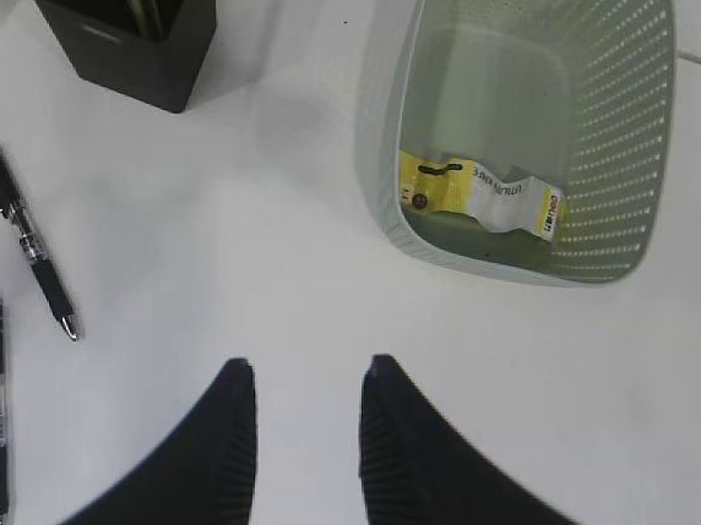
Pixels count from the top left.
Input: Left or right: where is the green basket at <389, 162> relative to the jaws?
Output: Right, no doubt.
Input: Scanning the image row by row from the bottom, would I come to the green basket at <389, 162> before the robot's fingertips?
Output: No.
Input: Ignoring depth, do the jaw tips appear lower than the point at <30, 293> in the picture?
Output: Yes.
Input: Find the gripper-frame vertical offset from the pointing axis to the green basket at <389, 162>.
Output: You'd move 26 mm down.
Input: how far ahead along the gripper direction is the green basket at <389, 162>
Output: 238 mm more.
